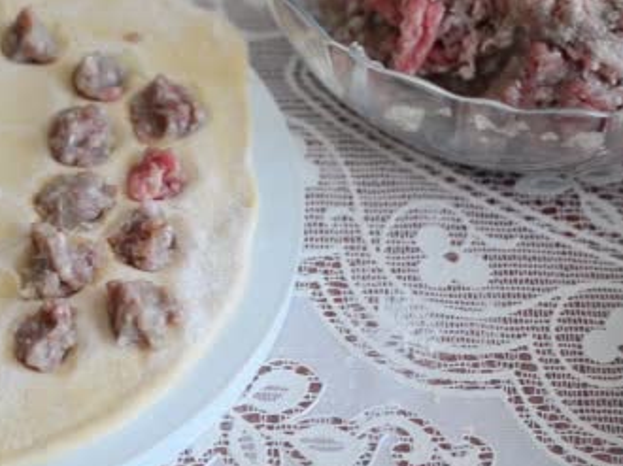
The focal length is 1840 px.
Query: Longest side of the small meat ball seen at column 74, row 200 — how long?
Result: 0.027 metres
